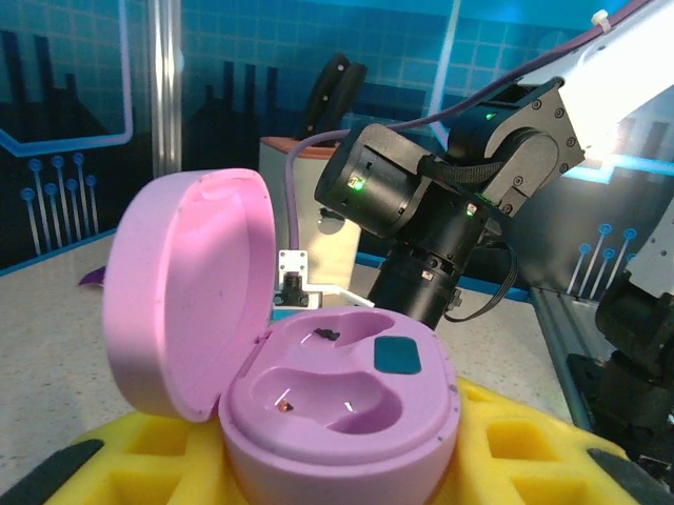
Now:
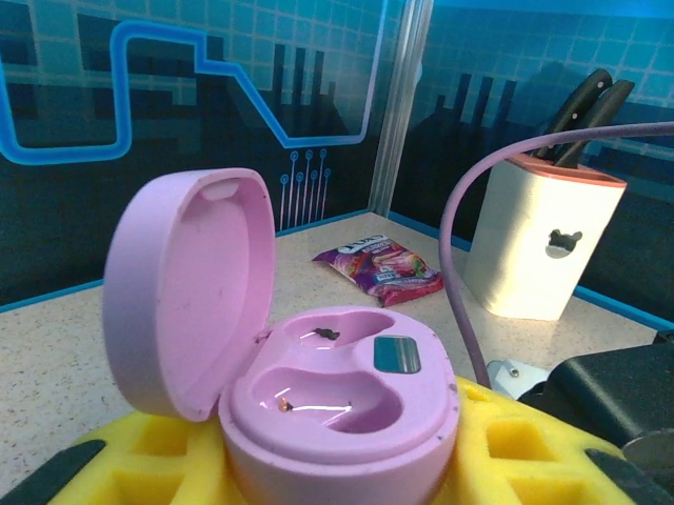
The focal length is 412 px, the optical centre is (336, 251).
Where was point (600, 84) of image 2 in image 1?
[341, 67]
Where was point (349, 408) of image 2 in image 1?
moved
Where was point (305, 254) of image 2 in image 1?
[71, 278]
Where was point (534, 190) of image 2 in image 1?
[298, 173]
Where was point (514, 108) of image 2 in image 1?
[280, 94]
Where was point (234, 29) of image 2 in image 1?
out of view
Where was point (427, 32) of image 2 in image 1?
[179, 17]
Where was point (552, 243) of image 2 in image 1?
[323, 220]
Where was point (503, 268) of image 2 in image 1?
hidden
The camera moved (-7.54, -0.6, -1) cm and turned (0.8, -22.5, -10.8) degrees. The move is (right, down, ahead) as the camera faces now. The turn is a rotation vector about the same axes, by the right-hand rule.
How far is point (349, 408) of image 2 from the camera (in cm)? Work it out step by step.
In image 1: it moved, so can't triangulate
Depth: about 7.0 cm
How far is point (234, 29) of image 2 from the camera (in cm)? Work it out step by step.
In image 1: out of view, so can't triangulate
Depth: about 54.1 cm
